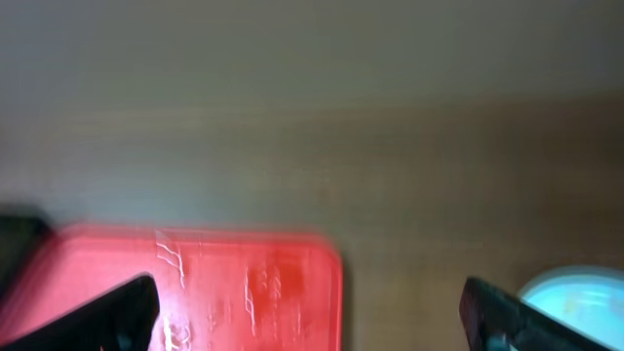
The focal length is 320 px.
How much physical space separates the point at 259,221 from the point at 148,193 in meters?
0.184

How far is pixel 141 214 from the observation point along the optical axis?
0.449 metres

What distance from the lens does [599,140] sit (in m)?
0.427

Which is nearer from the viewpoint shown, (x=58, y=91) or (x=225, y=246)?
(x=225, y=246)

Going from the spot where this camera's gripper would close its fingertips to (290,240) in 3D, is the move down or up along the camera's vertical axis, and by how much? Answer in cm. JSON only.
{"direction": "down", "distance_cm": 4.7}

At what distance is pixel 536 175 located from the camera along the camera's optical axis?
0.408m

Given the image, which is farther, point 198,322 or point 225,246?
point 225,246

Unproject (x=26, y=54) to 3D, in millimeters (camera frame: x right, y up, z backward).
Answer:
(-462, 197, -513)

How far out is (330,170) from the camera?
0.453 meters

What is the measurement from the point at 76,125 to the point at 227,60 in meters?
0.331

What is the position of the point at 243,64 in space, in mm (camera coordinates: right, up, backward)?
(-102, 170, -490)

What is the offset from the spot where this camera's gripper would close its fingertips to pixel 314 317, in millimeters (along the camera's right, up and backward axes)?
(6, -120, -247)

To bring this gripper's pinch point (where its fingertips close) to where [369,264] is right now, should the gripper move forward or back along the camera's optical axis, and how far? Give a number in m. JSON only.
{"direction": "forward", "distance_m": 0.275}

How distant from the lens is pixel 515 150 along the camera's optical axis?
0.434 metres

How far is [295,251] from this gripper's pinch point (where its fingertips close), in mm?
298

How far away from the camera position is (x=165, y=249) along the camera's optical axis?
409mm

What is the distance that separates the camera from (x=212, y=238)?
1.347 ft

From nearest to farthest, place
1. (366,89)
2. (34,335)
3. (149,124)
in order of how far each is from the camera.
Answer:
(34,335)
(366,89)
(149,124)

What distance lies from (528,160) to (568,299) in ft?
0.611

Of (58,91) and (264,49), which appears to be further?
(58,91)

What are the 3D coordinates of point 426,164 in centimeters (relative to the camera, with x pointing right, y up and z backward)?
(16.3, 1.4, -43.9)

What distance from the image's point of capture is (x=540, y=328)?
0.210 ft

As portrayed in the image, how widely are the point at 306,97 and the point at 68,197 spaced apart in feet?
1.330

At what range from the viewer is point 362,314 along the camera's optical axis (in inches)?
13.37

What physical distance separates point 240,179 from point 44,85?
42.7 cm

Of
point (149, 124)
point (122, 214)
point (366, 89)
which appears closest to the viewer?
point (122, 214)

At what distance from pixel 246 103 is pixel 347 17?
0.229 metres
